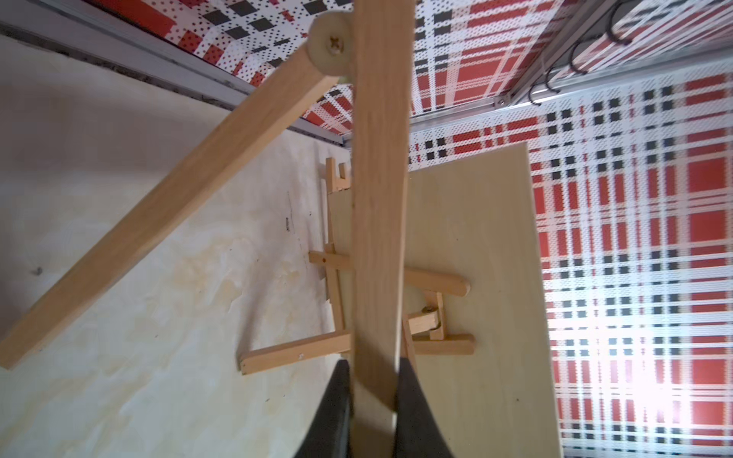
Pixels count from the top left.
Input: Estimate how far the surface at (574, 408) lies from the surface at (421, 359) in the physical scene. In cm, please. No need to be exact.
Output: 73 centimetres
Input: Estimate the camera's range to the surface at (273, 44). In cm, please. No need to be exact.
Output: 34 centimetres
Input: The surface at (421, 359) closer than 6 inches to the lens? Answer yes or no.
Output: No
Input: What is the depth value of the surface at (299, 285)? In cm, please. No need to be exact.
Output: 42 centimetres
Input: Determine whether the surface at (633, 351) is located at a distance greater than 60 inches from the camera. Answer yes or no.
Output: No
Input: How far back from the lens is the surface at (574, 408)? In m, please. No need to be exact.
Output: 0.75 metres
